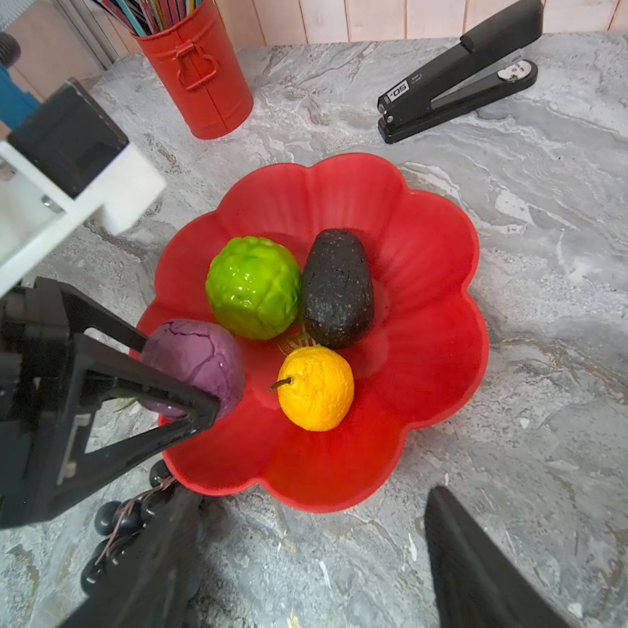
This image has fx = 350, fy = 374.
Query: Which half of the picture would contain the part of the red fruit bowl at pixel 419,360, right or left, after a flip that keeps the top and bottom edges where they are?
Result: Left
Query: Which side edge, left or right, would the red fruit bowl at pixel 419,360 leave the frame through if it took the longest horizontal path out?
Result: Left
